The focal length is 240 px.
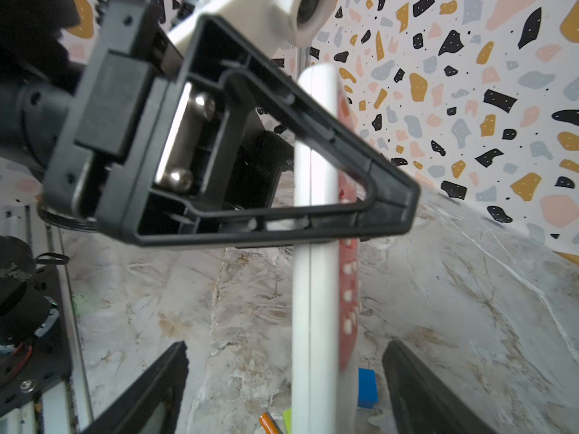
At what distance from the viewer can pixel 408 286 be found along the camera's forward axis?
407mm

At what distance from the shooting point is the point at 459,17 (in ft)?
1.540

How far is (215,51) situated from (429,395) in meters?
0.113

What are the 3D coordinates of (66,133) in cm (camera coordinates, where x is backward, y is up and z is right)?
(-6.8, 2.2, -6.3)

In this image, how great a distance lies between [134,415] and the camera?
0.206ft

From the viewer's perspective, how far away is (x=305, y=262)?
80mm

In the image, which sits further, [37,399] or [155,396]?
[37,399]

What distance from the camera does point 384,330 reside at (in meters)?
0.353

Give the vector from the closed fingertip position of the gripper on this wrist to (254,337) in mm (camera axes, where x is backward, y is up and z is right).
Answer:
(-246, -107, -47)

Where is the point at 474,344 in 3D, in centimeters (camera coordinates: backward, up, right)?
(-34.5, -16.7, 25.8)

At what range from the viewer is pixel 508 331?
359 millimetres

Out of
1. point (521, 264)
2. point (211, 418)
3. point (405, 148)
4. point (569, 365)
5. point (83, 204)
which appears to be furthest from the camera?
point (405, 148)

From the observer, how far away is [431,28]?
50.8 cm

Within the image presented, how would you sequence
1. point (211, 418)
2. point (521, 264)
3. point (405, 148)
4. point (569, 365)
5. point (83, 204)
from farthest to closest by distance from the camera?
point (405, 148) → point (521, 264) → point (569, 365) → point (211, 418) → point (83, 204)

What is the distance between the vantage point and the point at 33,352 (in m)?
0.308

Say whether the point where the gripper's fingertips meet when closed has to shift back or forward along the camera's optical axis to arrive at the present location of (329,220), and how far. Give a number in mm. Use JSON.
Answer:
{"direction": "back", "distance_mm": 21}

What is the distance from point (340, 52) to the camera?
26.87 inches

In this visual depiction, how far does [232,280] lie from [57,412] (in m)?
0.240

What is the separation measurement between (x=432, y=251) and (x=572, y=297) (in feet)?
0.686

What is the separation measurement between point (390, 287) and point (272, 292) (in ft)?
0.636

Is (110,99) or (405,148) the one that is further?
(405,148)

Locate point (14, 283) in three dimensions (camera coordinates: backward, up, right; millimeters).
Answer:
(-280, -73, -319)

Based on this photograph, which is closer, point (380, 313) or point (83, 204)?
point (83, 204)

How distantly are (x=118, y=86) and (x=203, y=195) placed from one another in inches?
1.45

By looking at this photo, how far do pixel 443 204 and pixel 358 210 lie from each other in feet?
1.930

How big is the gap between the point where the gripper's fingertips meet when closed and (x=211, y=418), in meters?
0.261

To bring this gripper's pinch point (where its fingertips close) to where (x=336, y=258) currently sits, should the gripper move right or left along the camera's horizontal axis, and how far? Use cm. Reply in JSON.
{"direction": "right", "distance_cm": 1.7}
